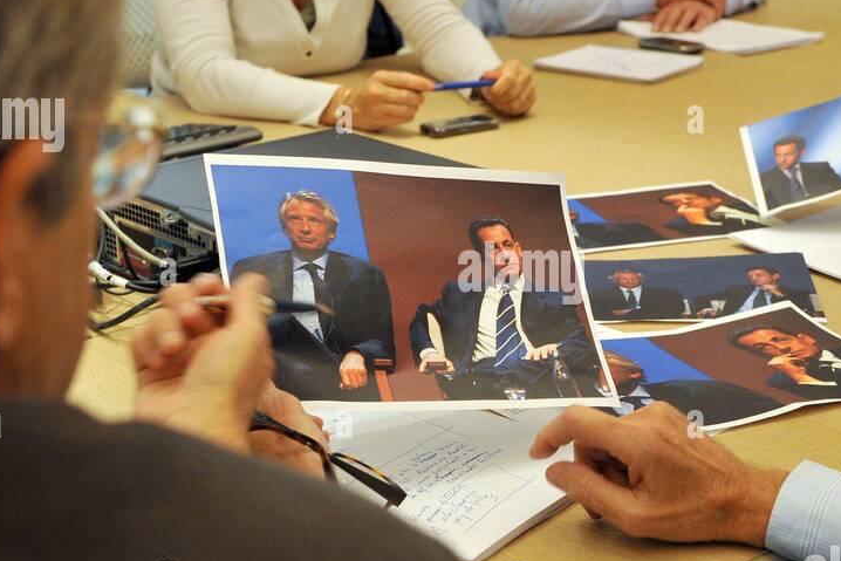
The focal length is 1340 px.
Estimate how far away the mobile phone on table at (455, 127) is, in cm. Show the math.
Endpoints: (420, 132), (499, 119)
Real span ≈ 12.6 cm
Span in the image = √((499 - 420)² + (132 - 119)²) = 80 px
Depth = focal length × real span / span in the image = 1340 × 12.6 / 80 = 211.1 cm
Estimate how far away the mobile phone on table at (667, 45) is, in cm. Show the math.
Endpoints: (638, 41), (704, 49)
Real span ≈ 13.2 cm
Span in the image = √((704 - 638)² + (49 - 41)²) = 66 px
Depth = focal length × real span / span in the image = 1340 × 13.2 / 66 = 268.0 cm
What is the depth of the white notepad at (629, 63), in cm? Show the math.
Endpoints: (534, 65), (702, 57)
Real span ≈ 31.9 cm
Span in the image = √((702 - 534)² + (65 - 57)²) = 168 px
Depth = focal length × real span / span in the image = 1340 × 31.9 / 168 = 254.4 cm
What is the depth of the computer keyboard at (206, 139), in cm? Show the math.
Endpoints: (162, 149), (262, 133)
Real span ≈ 14.7 cm
Span in the image = √((262 - 162)² + (149 - 133)²) = 101 px
Depth = focal length × real span / span in the image = 1340 × 14.7 / 101 = 195.0 cm
